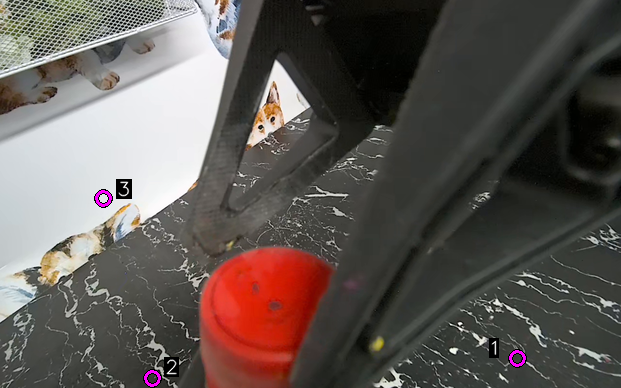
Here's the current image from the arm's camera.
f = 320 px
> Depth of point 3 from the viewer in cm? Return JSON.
{"answer_cm": 61.3}
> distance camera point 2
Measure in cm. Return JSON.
{"answer_cm": 38.5}
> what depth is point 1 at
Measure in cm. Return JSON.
{"answer_cm": 34.8}
